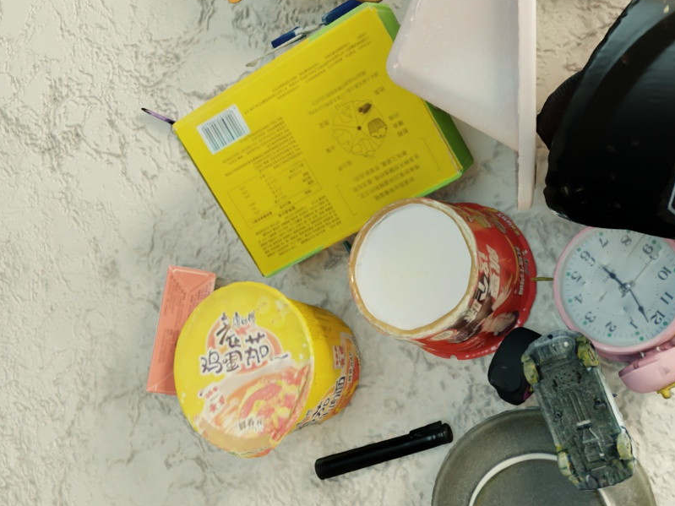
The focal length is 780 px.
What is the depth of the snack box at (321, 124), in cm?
67.0
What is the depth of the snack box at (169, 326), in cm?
73.7
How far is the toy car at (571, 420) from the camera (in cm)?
57.0
